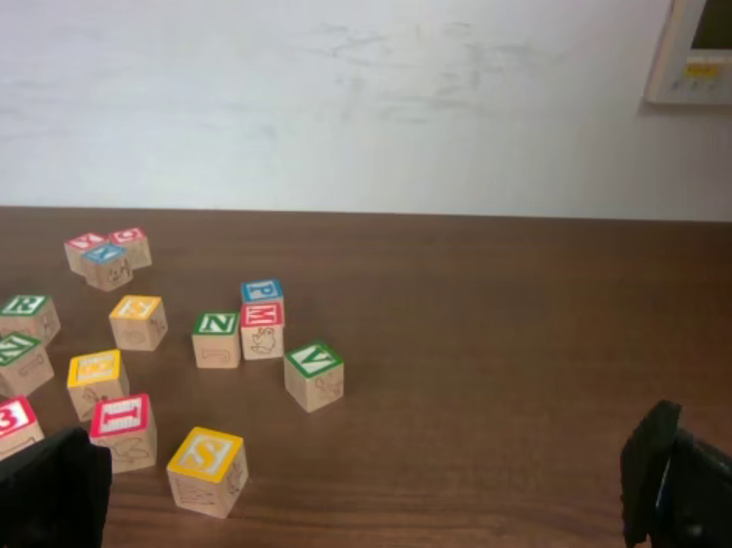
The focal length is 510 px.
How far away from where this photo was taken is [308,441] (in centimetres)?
31.1

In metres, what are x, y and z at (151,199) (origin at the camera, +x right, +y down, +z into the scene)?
(-0.266, -0.092, 0.610)

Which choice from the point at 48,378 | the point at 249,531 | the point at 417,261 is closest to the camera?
the point at 249,531

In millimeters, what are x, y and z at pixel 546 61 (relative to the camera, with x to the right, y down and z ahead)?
(193, -229, 550)

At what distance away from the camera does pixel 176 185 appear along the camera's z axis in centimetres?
60.3

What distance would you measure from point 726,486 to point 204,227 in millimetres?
564

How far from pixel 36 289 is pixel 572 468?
459 millimetres

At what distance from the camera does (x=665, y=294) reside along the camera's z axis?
488 mm

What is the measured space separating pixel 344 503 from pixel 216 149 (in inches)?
17.42

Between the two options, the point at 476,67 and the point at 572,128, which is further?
the point at 572,128

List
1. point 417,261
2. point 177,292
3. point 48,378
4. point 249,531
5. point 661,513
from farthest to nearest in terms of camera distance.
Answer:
point 417,261, point 177,292, point 48,378, point 249,531, point 661,513

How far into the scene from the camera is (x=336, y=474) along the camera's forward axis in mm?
291

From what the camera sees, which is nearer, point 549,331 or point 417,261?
point 549,331

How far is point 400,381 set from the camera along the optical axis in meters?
0.364

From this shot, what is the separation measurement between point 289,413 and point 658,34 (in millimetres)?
539

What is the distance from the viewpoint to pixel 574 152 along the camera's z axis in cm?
60.1

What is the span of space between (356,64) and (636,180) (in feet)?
1.190

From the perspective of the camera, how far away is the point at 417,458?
303 millimetres

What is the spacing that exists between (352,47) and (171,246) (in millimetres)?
287

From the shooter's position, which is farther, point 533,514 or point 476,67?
point 476,67

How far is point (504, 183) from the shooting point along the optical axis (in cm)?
61.8

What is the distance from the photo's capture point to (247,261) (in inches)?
20.03

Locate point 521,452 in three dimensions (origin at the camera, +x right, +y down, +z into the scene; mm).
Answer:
(95, 110, 313)
